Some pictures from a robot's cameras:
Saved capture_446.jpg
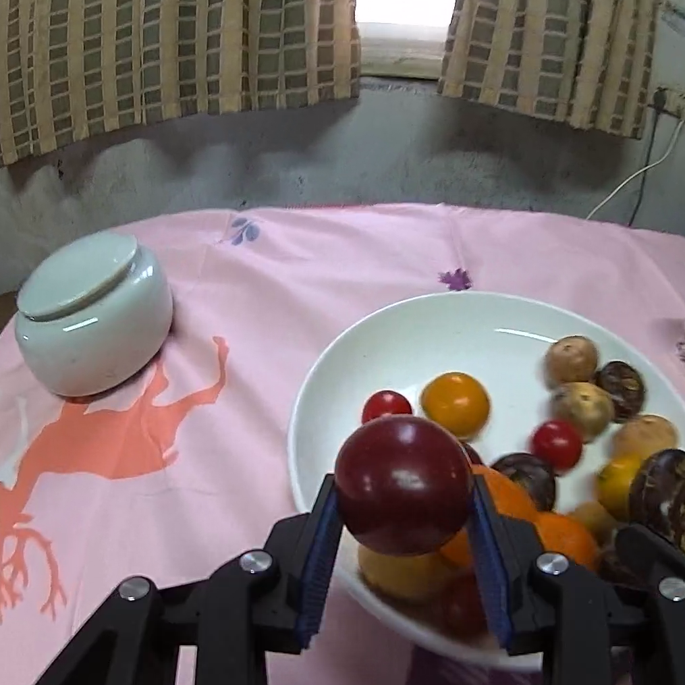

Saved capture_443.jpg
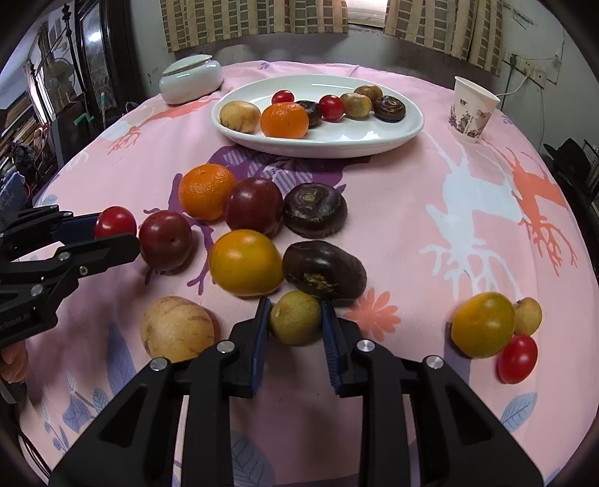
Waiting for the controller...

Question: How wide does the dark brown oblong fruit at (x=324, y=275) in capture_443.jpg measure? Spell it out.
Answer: three centimetres

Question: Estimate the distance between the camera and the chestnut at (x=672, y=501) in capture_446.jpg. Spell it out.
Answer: twelve centimetres

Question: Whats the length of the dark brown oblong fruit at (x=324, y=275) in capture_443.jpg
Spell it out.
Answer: five centimetres

